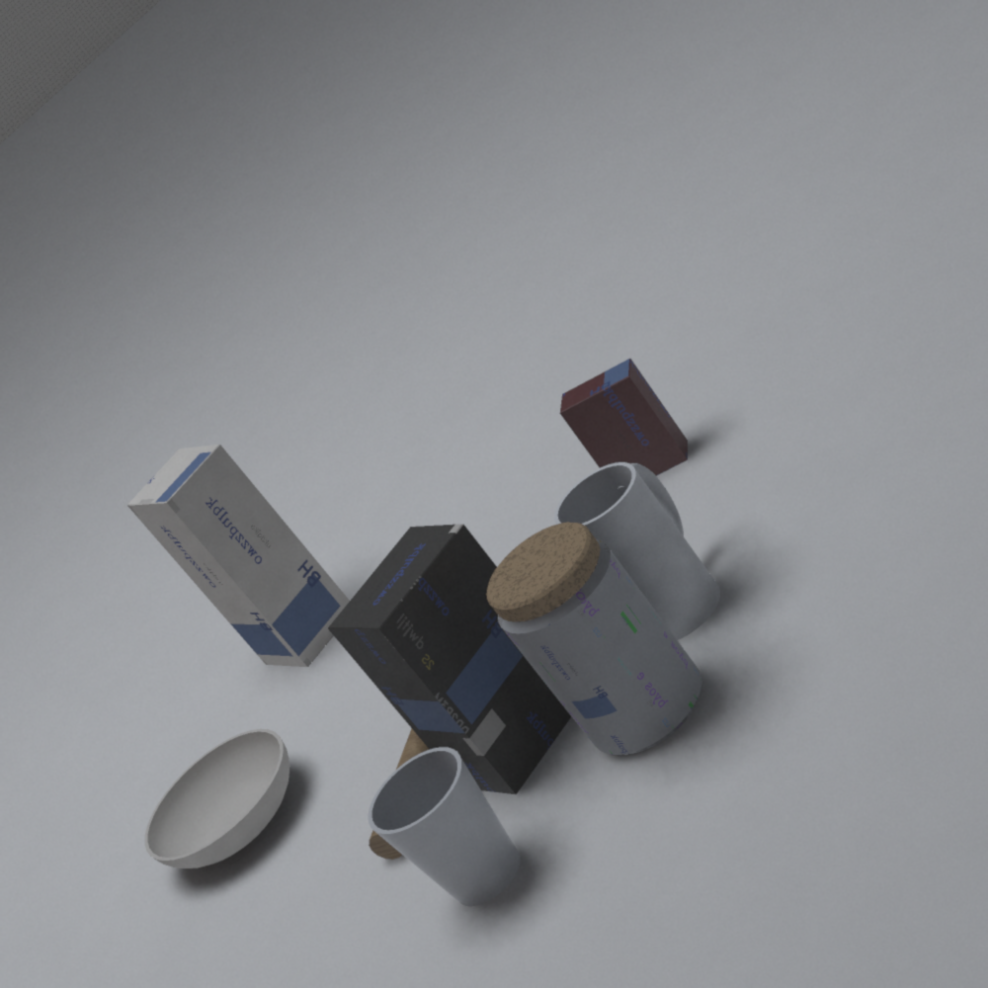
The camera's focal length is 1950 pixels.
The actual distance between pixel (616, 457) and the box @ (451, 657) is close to 1 ft.
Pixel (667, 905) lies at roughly 4 ft from the camera.
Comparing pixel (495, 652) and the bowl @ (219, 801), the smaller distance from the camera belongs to pixel (495, 652).
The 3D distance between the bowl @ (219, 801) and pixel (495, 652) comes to 1 ft.
